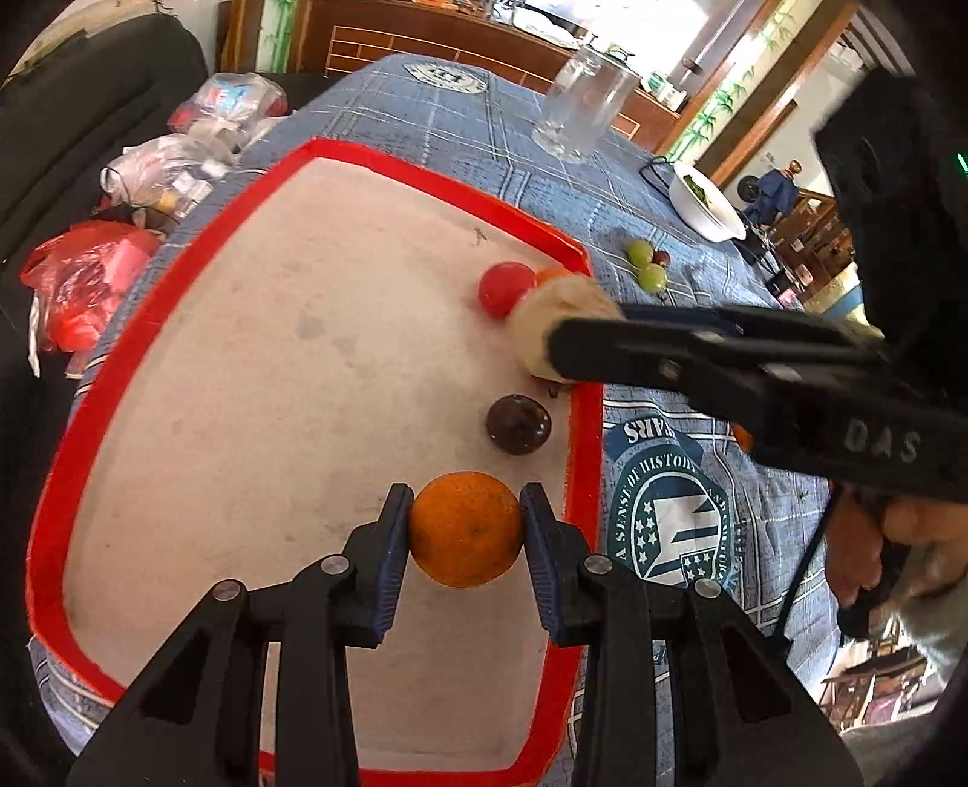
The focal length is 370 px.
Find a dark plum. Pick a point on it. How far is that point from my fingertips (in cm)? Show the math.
Where the fingertips would meet: pixel (464, 494), depth ≈ 13.1 cm
Dark plum: pixel (518, 424), depth ≈ 15.9 cm
Ahead = object depth − fingertip depth = 15.9 − 13.1 = 2.8 cm
Right of the fingertips ≈ 2.3 cm
Down from the fingertips ≈ -2.3 cm
Total distance = √(ahead² + right² + down²) = √(2.8² + 2.3² + (-2.3)²) = 4.3 cm
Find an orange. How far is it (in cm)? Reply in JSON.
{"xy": [466, 530], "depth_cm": 9.7}
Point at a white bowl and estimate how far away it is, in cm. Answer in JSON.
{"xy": [705, 202], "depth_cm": 40.2}
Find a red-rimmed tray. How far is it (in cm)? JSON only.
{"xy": [151, 315], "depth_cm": 11.0}
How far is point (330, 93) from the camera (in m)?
0.285
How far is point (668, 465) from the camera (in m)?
0.206
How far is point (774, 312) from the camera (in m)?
0.101
